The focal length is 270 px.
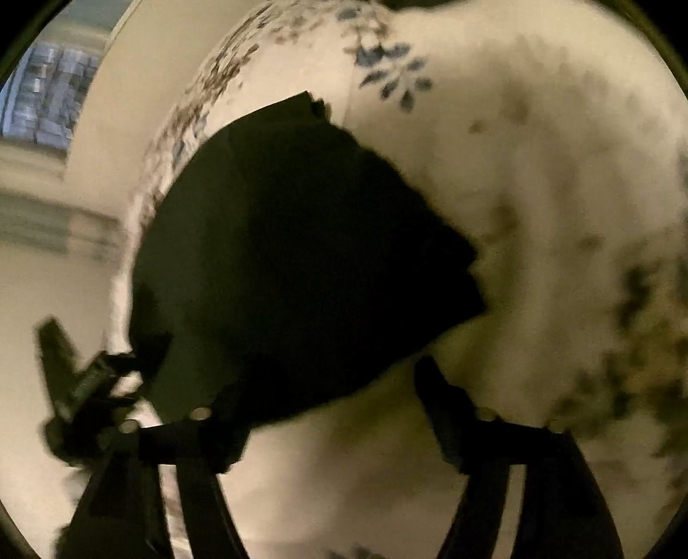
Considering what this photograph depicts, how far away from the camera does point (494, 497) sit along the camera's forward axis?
0.044 meters

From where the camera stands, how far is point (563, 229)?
0.343 feet

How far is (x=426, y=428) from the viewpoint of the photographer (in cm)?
13.0

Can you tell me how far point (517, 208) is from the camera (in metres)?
0.122

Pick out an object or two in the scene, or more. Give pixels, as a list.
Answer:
- bedspread [538,194]

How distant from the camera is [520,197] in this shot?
121 millimetres

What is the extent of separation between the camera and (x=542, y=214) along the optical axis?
0.371 feet
